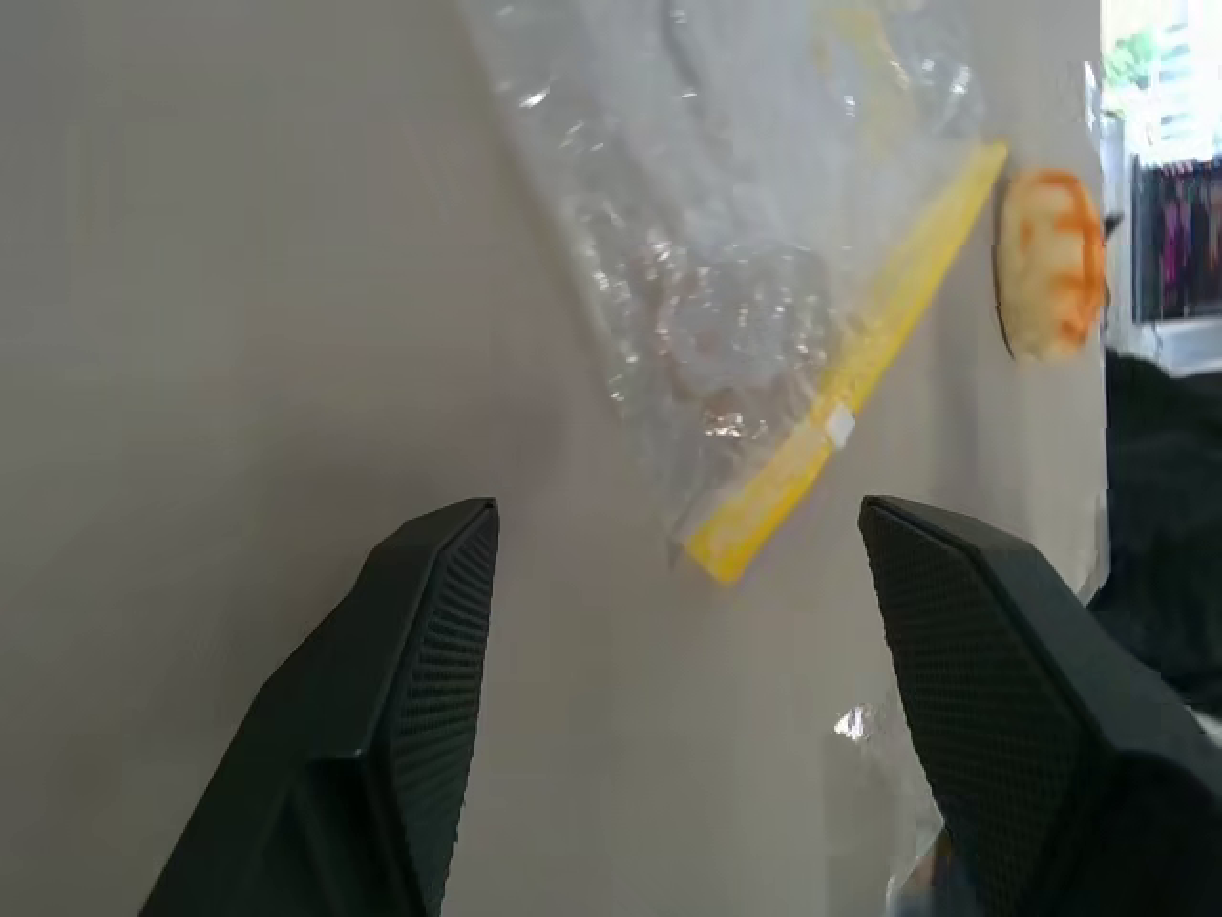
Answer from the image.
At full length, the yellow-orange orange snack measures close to 0.086 meters.
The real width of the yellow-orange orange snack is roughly 0.045 meters.
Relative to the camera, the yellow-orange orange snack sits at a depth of 0.329 meters.
